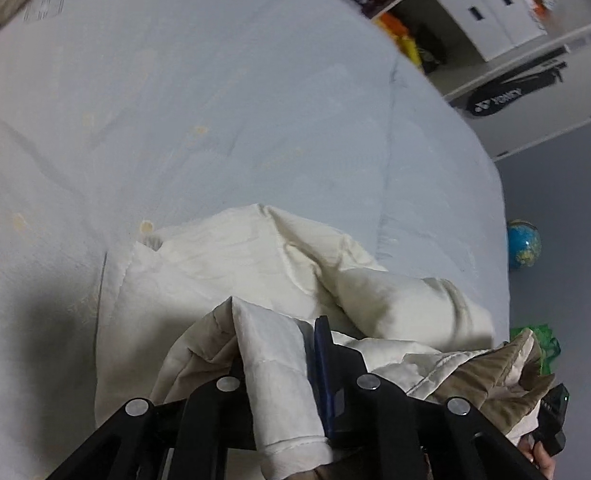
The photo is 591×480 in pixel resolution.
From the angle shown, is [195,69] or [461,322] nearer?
[461,322]

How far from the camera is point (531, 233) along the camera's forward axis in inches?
47.89

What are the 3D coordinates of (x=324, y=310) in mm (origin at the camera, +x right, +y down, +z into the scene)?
(26, 63, 257)

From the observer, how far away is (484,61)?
3.324 feet

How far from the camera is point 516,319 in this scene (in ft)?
4.42

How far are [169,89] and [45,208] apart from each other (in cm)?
16.5

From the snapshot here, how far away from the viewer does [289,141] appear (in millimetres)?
308

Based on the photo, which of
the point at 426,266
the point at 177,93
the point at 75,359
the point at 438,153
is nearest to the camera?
the point at 75,359

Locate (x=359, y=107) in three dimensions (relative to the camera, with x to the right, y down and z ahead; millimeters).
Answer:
(99, -209, 422)

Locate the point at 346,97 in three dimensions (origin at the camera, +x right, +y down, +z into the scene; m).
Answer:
(0.077, -0.220, 0.409)

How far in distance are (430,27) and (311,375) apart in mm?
1968

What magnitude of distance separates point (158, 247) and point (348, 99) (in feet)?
1.16

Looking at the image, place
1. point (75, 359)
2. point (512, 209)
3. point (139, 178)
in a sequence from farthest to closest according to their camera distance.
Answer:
point (512, 209) → point (139, 178) → point (75, 359)

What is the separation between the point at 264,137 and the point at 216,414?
272 mm

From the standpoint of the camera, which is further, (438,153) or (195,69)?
(438,153)

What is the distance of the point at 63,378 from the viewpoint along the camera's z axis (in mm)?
130

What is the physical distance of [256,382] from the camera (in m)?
0.07

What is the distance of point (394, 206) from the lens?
1.296 ft

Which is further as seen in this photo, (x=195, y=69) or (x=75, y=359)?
(x=195, y=69)

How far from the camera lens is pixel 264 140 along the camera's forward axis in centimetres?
28.7

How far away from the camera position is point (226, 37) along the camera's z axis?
309mm

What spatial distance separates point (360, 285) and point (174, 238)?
150mm

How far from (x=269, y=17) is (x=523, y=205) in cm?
207.6
